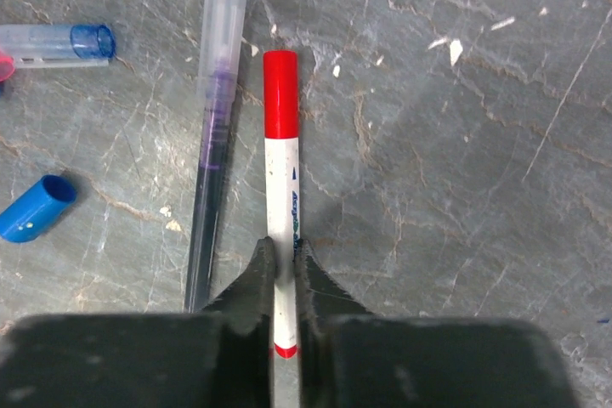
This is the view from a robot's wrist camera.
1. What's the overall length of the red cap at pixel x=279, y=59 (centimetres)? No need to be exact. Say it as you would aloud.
Three centimetres.
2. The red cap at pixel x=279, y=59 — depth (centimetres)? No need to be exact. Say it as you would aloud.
Thirteen centimetres.
